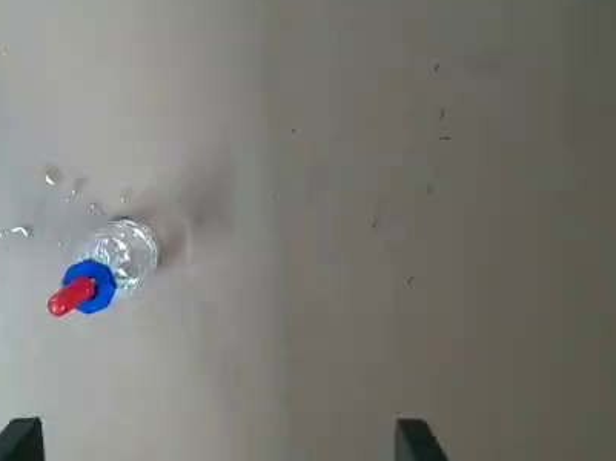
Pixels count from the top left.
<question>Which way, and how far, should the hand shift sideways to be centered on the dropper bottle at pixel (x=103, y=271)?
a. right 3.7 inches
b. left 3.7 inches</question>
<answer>b. left 3.7 inches</answer>
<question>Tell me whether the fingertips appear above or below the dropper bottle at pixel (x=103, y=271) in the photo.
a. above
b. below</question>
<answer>b. below</answer>
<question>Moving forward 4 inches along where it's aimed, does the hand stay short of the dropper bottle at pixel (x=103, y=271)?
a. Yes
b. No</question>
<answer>a. Yes</answer>
